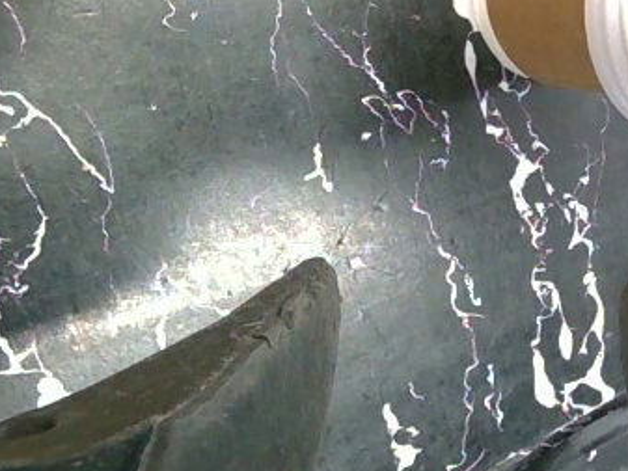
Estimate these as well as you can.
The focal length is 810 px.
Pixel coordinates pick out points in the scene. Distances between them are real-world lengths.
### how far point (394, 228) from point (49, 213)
Approximately 10.6 cm.

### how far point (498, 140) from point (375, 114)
Approximately 5.1 cm.

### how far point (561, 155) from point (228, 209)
Approximately 13.1 cm.

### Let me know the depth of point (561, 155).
About 30.3 cm from the camera.

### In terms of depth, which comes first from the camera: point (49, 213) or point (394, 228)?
That would be point (49, 213).

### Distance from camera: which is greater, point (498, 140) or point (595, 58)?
The farther one is point (498, 140).

